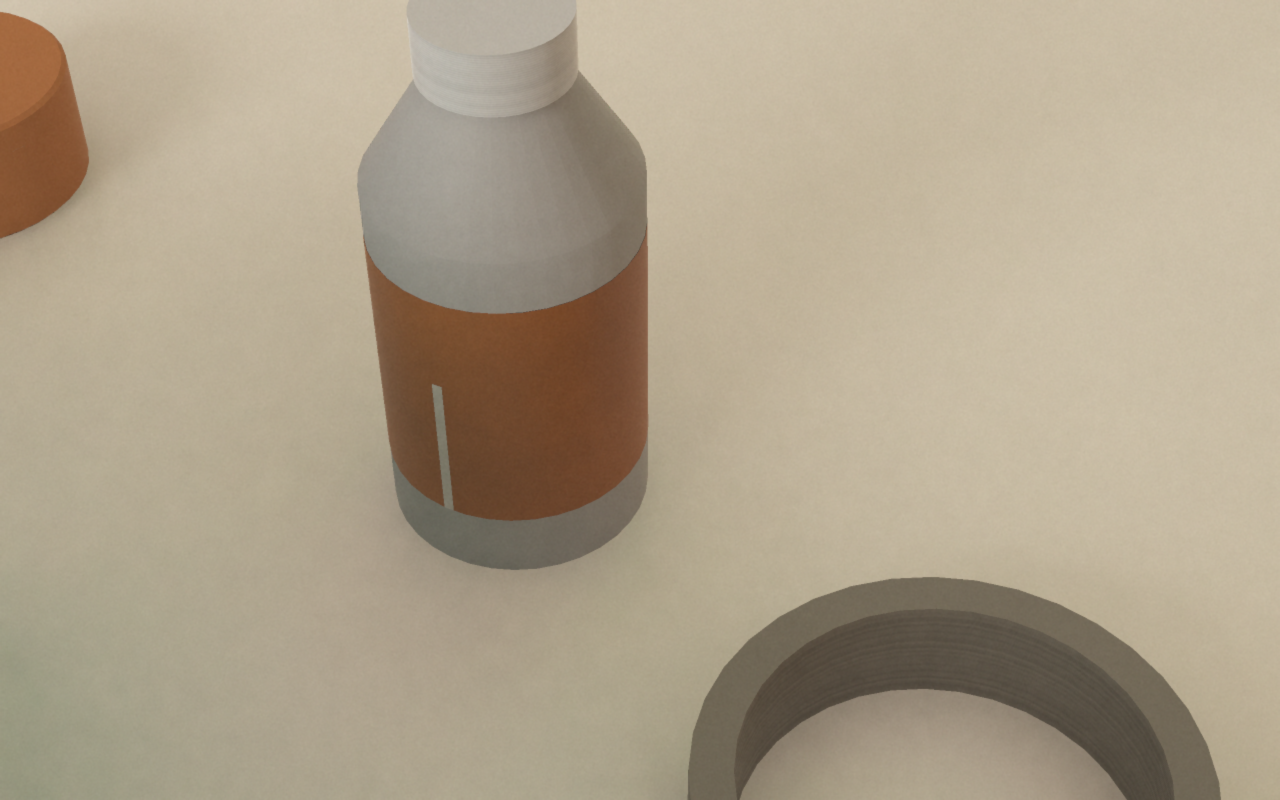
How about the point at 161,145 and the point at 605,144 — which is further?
the point at 161,145

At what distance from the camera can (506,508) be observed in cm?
40.7

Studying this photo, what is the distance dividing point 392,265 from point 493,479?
0.052 metres

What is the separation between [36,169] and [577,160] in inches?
7.39

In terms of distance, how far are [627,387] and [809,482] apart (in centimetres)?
5.7

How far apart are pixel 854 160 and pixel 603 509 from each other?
14.7 centimetres

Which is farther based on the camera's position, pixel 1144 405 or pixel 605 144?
pixel 1144 405

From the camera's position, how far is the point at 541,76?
0.353m

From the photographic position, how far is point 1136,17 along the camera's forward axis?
0.567 m

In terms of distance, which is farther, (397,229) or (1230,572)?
(1230,572)

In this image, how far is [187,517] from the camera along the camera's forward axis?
43.1cm

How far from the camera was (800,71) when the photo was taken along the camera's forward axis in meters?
0.549

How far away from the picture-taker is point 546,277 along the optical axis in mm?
367

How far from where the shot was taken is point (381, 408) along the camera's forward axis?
0.455 metres

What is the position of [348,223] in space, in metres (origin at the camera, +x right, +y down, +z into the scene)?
(-0.072, -0.044, 0.503)

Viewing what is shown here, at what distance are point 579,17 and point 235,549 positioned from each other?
21.1 centimetres

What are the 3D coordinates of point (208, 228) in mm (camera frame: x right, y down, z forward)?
(-107, -42, 501)

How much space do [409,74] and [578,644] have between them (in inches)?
8.06

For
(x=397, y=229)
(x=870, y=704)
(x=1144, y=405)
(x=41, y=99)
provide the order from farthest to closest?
(x=41, y=99), (x=1144, y=405), (x=870, y=704), (x=397, y=229)

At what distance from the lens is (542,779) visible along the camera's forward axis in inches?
15.02

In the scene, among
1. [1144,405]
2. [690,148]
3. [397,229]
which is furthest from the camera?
[690,148]

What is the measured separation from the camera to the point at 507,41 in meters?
0.350

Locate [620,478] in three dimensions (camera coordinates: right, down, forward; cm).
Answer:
(-0.4, 1.6, 41.6)
